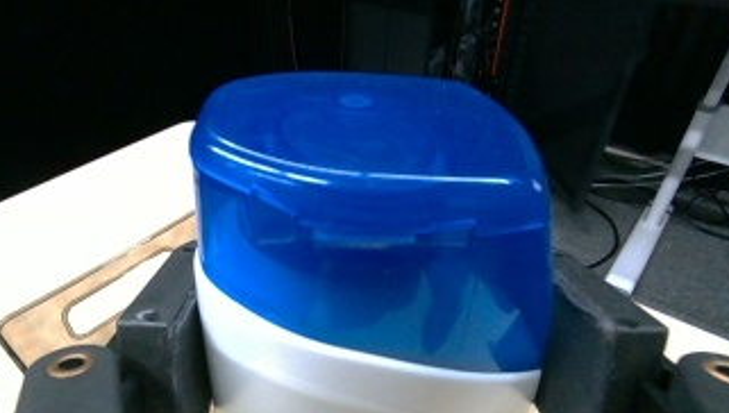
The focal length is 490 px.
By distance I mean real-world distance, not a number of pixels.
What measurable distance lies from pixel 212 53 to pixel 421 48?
53.7 centimetres

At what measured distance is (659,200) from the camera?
1.467 m

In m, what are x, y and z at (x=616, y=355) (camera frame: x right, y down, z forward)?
(0.035, 0.021, 0.070)

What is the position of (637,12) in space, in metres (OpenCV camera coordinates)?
(0.581, -0.415, 1.142)

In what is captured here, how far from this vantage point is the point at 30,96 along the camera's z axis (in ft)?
2.990

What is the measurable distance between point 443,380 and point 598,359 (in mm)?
23

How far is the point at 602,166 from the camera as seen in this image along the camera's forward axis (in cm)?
181.3

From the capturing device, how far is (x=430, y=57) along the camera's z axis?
1355 millimetres

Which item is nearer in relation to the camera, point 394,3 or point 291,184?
point 291,184

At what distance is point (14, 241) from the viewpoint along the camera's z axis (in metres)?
0.426

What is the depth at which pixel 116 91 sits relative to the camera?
1063 millimetres

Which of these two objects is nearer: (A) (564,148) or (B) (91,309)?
(B) (91,309)

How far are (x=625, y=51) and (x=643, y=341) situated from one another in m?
1.287

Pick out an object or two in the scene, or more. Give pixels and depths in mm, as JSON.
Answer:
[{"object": "blue flip cap", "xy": [371, 209], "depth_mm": 60}]

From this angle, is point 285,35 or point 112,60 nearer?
point 112,60

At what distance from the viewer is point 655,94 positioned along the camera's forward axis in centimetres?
180.2

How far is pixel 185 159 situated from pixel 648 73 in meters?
1.735

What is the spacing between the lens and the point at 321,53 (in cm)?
146.7
